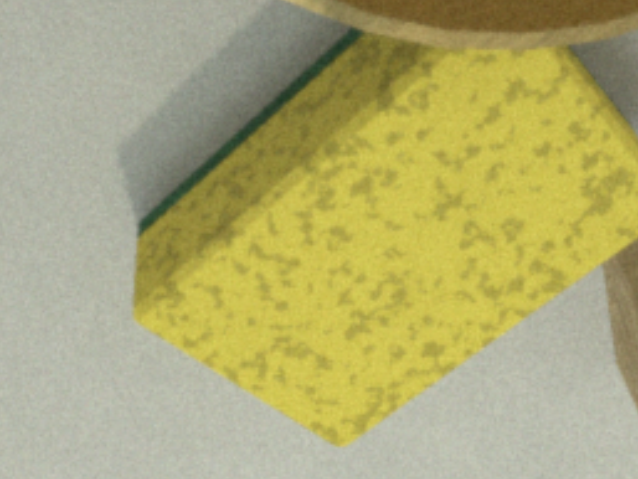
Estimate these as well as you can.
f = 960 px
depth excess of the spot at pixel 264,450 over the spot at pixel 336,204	97 mm.
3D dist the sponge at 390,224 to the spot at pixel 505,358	98 mm.
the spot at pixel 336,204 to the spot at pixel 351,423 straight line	68 mm.
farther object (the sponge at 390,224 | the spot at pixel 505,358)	The spot at pixel 505,358.
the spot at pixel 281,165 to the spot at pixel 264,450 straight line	126 mm.
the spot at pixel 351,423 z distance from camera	250 mm.
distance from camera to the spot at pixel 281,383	239 mm.
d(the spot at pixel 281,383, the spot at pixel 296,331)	17 mm.
